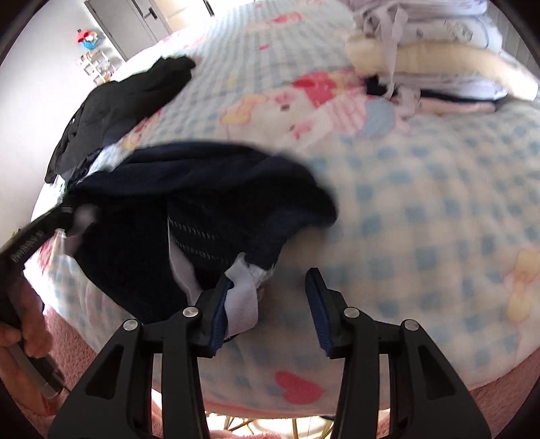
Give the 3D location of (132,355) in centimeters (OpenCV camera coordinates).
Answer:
(-4.6, 4.5, 4.9)

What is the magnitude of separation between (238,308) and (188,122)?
9.95 inches

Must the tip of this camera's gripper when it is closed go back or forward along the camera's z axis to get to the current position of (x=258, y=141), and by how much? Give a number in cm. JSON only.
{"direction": "forward", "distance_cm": 6.0}

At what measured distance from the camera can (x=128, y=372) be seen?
0.135 ft

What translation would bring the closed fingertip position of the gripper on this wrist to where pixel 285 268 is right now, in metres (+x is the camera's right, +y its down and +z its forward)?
(0.009, -0.008, -0.002)

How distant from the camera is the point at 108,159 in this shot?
0.994 feet

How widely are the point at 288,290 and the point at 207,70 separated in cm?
45.3

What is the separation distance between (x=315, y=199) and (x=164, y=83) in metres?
0.41

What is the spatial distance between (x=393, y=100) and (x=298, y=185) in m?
0.17

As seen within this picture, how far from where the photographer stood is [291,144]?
0.552ft

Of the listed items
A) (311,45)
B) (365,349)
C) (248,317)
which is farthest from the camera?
(311,45)

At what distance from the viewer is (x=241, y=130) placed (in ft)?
0.67

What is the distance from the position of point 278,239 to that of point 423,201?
9.2cm

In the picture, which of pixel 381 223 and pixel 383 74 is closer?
pixel 381 223

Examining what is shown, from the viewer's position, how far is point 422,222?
0.10 m

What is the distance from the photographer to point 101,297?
17.1cm

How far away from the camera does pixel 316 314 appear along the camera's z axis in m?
0.09

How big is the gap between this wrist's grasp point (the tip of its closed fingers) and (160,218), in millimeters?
88

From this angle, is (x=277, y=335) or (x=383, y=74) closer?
(x=277, y=335)

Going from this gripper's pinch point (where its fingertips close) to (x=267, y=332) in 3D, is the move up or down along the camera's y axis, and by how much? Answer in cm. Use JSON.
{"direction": "down", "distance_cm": 3.3}

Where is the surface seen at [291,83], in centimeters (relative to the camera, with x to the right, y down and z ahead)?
(3.0, -17.9, 22.5)

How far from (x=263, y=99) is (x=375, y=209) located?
0.19 metres

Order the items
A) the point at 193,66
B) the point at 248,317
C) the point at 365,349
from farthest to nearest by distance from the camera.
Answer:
the point at 193,66
the point at 248,317
the point at 365,349

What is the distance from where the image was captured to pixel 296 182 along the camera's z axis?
125 mm

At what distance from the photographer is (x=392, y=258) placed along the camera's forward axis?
10.3cm

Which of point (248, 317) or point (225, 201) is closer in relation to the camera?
point (248, 317)

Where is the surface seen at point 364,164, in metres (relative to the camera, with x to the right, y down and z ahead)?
(0.070, -0.042, 0.137)
